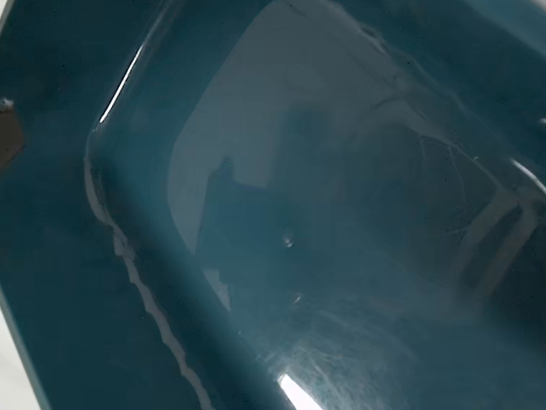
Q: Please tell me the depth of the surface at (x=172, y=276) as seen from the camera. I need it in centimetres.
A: Approximately 21.0 centimetres.
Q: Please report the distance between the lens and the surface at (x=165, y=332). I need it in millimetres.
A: Close to 206 millimetres.
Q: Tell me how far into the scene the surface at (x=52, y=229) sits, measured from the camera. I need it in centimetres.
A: Maybe 21.9 centimetres.
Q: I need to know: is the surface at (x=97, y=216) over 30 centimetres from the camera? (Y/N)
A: N
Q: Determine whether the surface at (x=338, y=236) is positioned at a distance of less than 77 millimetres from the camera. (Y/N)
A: N
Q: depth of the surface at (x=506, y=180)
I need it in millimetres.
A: Approximately 151 millimetres.
